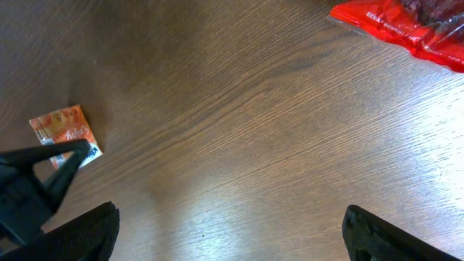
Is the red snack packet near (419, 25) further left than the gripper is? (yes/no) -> no
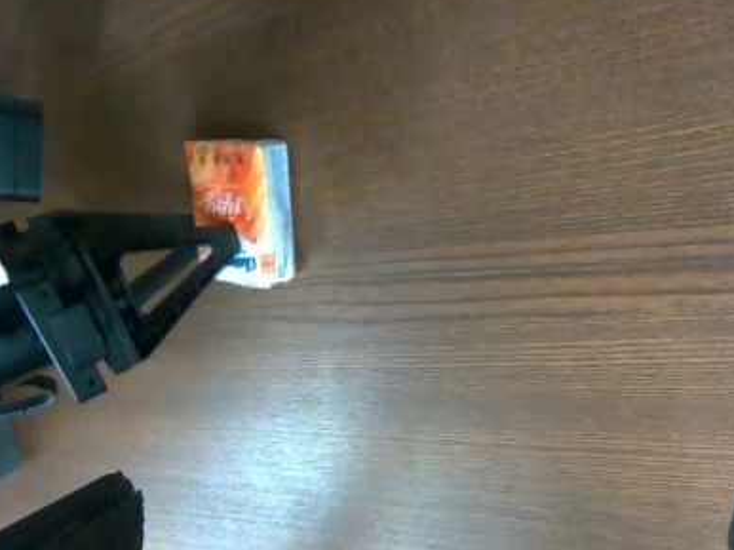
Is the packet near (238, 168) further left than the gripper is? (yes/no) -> yes
